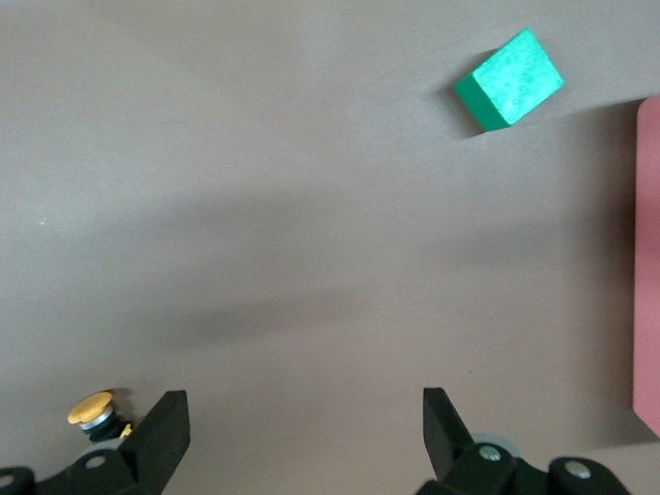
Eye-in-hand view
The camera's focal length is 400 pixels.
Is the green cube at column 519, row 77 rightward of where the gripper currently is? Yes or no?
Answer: Yes
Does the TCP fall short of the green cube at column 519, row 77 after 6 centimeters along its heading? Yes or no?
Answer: Yes
